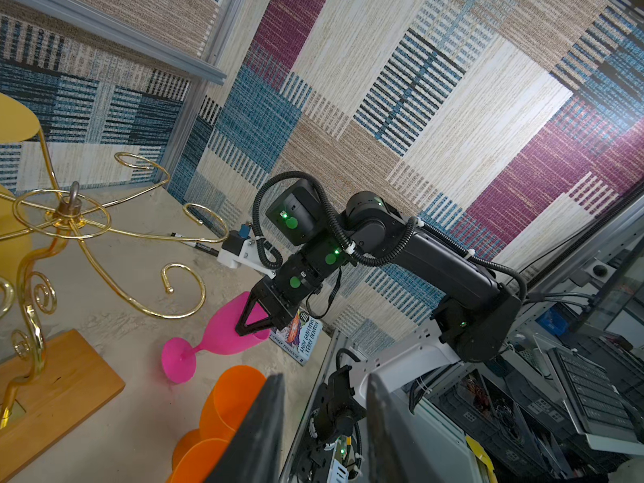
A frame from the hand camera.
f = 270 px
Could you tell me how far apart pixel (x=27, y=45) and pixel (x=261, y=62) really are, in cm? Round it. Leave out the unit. 45
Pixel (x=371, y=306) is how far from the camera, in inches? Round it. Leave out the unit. 32
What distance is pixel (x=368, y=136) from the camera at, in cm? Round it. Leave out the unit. 69
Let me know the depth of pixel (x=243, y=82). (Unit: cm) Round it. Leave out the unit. 74
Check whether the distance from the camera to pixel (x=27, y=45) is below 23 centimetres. nope
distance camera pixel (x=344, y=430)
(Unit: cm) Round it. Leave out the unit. 50
